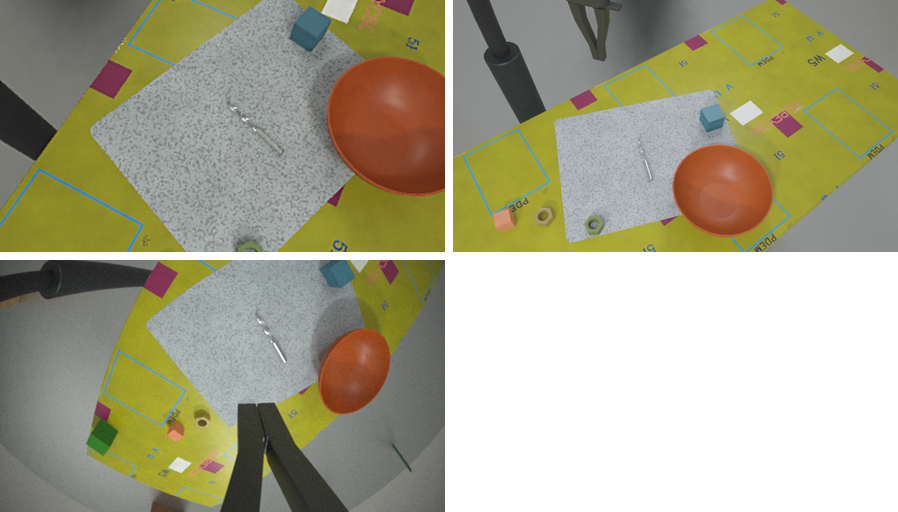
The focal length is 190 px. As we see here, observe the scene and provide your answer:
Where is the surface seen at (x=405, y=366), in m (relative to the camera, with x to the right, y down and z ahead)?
(1.739, -0.182, 1.182)

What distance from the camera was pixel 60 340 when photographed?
3.381ft

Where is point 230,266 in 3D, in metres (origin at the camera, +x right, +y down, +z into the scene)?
(0.014, -0.200, 0.272)

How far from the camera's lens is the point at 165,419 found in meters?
0.43

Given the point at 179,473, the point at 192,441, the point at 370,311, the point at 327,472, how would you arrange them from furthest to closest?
the point at 327,472 > the point at 179,473 > the point at 192,441 > the point at 370,311

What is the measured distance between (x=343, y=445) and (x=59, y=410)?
2.91 m

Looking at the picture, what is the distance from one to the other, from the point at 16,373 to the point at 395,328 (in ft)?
9.00

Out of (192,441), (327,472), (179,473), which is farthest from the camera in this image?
(327,472)

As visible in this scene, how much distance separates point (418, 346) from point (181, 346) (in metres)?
2.10

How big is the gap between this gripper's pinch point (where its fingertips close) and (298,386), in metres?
0.33

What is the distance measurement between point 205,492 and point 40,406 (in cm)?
201.0

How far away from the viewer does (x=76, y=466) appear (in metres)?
1.82

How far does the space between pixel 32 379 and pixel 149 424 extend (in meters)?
1.86

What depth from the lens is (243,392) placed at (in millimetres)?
395

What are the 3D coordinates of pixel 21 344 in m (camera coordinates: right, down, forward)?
(-1.871, -0.383, 0.994)

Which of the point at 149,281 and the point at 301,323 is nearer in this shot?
the point at 149,281

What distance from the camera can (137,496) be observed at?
208.4cm

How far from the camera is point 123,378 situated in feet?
1.22

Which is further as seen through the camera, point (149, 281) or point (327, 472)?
point (327, 472)

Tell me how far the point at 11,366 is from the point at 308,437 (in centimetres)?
260.7

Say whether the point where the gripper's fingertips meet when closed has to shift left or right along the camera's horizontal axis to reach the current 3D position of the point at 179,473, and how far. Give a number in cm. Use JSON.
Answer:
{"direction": "left", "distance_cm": 15.3}

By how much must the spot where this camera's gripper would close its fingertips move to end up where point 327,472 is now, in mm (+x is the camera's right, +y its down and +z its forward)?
(1263, 1043, 1776)

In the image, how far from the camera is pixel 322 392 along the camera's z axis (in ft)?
1.16

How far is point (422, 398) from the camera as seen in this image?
1384mm

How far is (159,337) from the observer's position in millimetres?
331

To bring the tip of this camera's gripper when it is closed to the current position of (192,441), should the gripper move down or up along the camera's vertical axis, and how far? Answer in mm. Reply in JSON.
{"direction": "down", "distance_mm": 130}
